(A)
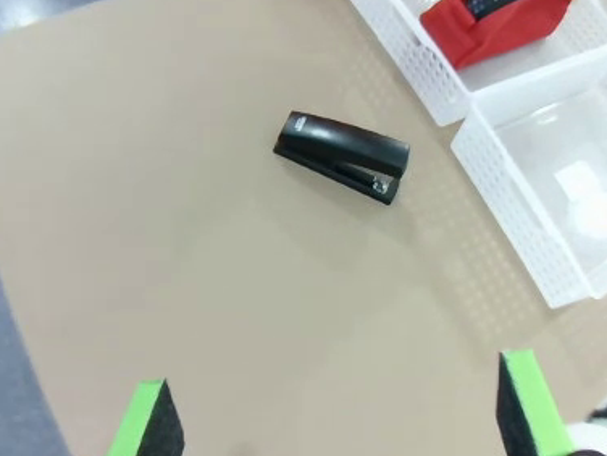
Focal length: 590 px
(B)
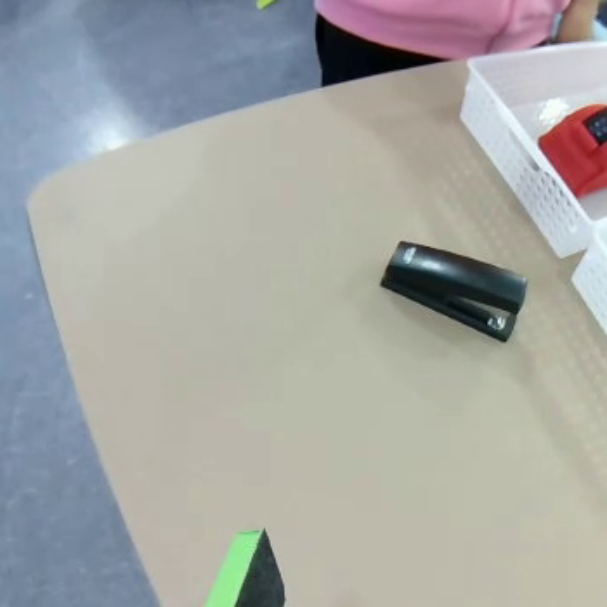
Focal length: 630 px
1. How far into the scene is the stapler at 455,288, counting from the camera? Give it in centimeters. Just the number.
49.8
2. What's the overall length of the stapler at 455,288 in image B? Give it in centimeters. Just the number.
11.2
